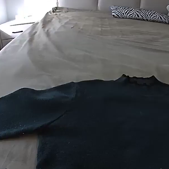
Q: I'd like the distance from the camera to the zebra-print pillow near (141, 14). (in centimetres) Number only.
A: 159.4
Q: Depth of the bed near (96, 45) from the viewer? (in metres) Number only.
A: 0.772
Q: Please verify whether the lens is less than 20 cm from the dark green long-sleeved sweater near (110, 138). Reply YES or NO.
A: NO
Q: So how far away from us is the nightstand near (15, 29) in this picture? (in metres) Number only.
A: 1.846
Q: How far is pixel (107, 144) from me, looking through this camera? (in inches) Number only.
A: 11.3
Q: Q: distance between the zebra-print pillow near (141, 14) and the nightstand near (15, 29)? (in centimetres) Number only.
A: 137.5
